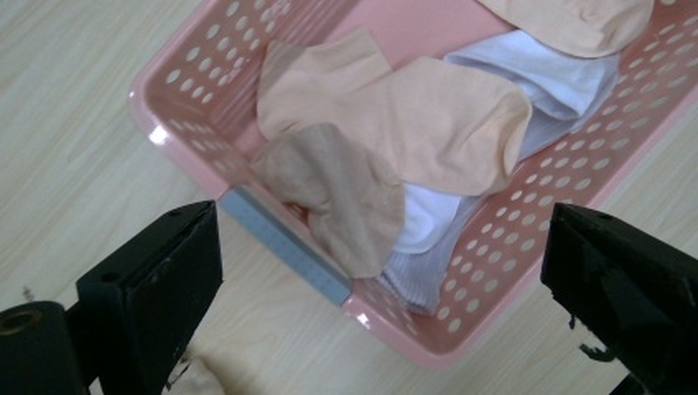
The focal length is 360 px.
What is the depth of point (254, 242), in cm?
25.8
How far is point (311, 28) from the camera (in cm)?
24.4
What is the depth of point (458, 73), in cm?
22.8
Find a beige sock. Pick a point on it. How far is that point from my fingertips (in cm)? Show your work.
Where the fingertips would meet: at (379, 221), depth ≈ 11.4 cm
Beige sock: at (318, 170), depth ≈ 19.4 cm
Ahead = object depth - fingertip depth = 19.4 - 11.4 = 8.0 cm
Right of the fingertips ≈ -2.6 cm
Down from the fingertips ≈ -2.2 cm
Distance = sqrt(ahead^2 + right^2 + down^2) = sqrt(8.0^2 + (-2.6)^2 + (-2.2)^2) = 8.7 cm
